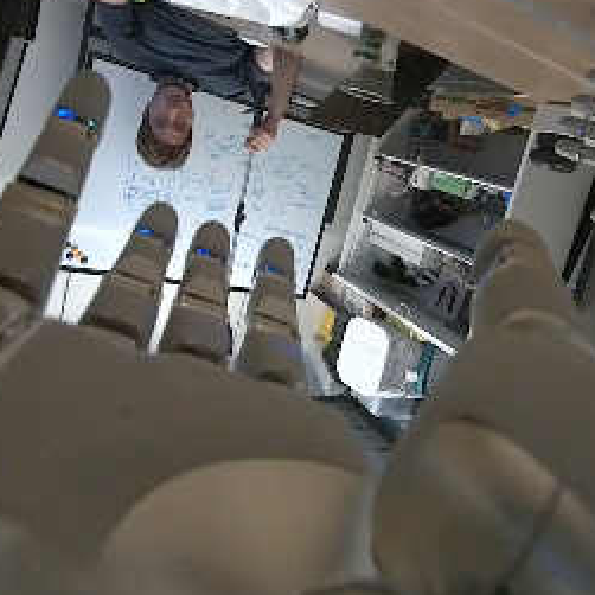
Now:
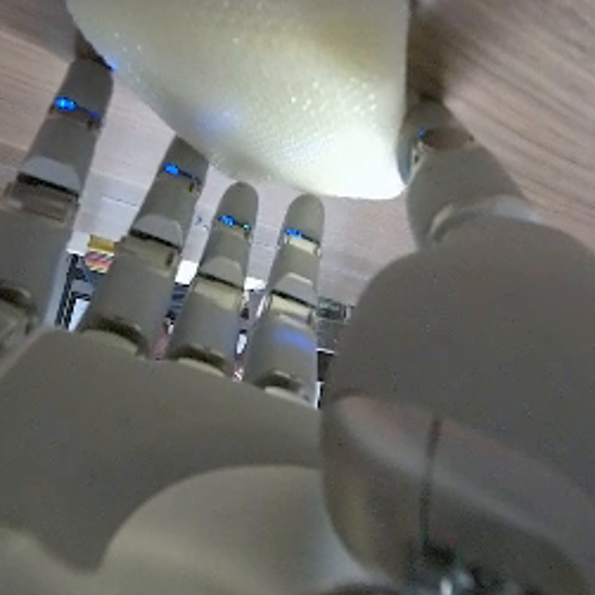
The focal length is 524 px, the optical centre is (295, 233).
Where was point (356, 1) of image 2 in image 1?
out of view
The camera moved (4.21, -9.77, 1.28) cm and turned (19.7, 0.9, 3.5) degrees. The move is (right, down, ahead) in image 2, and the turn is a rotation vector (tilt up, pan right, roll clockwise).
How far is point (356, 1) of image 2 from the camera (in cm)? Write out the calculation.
Same point in image 1: out of view, so can't triangulate
Estimated depth ≈ 9.0 cm
